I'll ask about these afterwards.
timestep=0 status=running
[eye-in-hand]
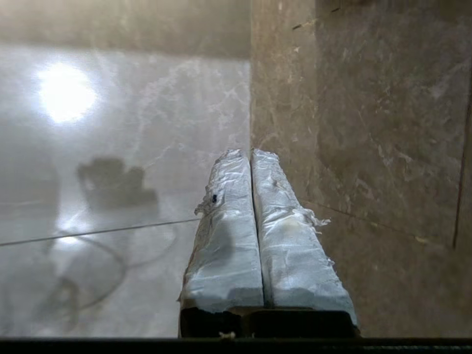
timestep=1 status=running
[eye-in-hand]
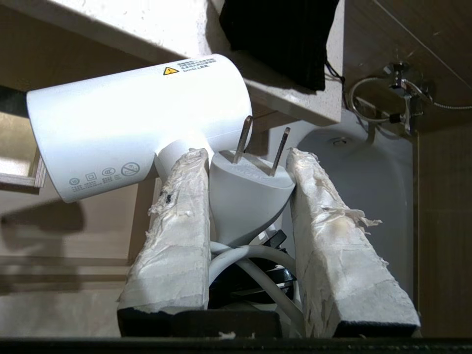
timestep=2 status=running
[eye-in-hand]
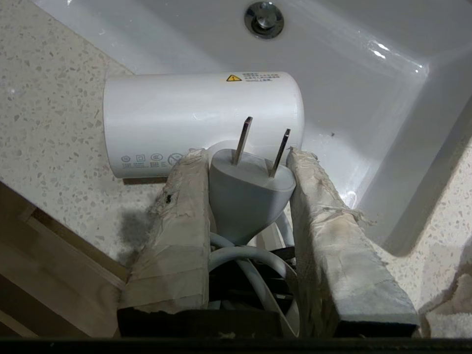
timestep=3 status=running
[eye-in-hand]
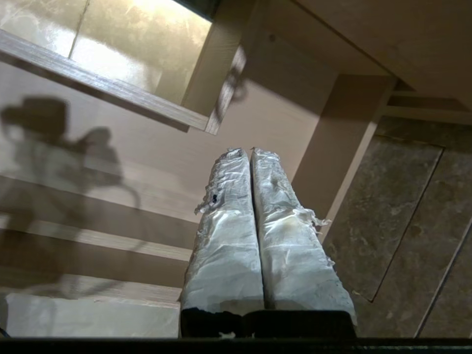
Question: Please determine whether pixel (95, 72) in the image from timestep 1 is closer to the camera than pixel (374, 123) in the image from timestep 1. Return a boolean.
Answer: True

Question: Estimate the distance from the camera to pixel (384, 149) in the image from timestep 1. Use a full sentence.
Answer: The depth of pixel (384, 149) in the image from timestep 1 is 109.6 cm.

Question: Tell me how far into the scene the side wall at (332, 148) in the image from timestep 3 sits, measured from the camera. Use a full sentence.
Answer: The side wall at (332, 148) in the image from timestep 3 appears at a camera distance of 58.8 cm.

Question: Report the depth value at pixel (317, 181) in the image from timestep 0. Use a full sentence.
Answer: The z-distance from the camera to pixel (317, 181) in the image from timestep 0 is 52.7 cm.

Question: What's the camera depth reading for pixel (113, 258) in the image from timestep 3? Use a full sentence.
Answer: The scene depth at pixel (113, 258) in the image from timestep 3 is 38.5 cm.

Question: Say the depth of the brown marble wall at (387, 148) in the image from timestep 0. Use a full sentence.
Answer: The distance between the lens and the brown marble wall at (387, 148) in the image from timestep 0 is 40.7 cm.

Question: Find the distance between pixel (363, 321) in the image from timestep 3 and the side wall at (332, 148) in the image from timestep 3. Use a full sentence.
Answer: Measured in 3D, the distance from pixel (363, 321) in the image from timestep 3 to the side wall at (332, 148) in the image from timestep 3 is 32.0 cm.

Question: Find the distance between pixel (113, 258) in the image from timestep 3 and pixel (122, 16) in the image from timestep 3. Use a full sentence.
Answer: The actual distance between pixel (113, 258) in the image from timestep 3 and pixel (122, 16) in the image from timestep 3 is close to 53.2 cm.

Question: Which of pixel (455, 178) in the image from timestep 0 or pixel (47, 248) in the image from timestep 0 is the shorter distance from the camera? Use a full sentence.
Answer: For pixel (455, 178) in the image from timestep 0 versus pixel (47, 248) in the image from timestep 0, closer to the camera is pixel (455, 178) in the image from timestep 0.

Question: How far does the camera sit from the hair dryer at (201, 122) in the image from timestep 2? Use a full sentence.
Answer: The distance between the lens and the hair dryer at (201, 122) in the image from timestep 2 is 16.9 cm.

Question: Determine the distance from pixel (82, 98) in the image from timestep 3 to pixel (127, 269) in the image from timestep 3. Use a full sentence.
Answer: A straight line from pixel (82, 98) in the image from timestep 3 to pixel (127, 269) in the image from timestep 3 would be 24.7 cm long.

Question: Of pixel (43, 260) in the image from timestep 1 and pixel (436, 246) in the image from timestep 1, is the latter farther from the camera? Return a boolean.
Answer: True

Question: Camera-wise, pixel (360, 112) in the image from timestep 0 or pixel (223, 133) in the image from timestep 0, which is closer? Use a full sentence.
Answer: From the camera's viewpoint, the closer of pixel (360, 112) in the image from timestep 0 and pixel (223, 133) in the image from timestep 0 is pixel (360, 112) in the image from timestep 0.

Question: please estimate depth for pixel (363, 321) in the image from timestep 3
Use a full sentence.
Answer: In camera coordinates, pixel (363, 321) in the image from timestep 3 has a depth of 58.0 cm.

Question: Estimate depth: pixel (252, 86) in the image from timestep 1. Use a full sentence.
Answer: Looking through the camera, pixel (252, 86) in the image from timestep 1 is about 42.1 cm away.

